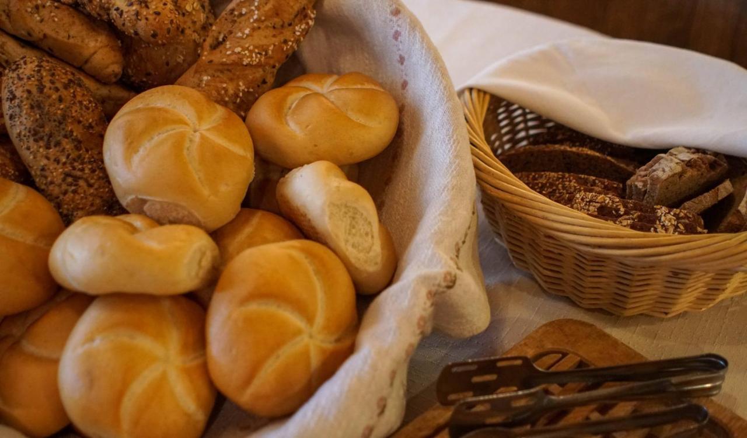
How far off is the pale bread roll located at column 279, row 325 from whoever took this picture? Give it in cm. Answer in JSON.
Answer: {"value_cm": 55}
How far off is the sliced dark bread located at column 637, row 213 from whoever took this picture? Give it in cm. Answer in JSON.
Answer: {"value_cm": 68}
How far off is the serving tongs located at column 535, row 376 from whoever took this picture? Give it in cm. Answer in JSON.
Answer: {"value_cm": 59}
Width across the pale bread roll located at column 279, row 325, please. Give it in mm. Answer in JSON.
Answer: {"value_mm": 109}
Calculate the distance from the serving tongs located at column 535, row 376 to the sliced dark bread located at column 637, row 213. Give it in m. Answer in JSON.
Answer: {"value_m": 0.17}
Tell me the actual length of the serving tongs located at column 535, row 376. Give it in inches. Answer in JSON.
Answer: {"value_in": 7}
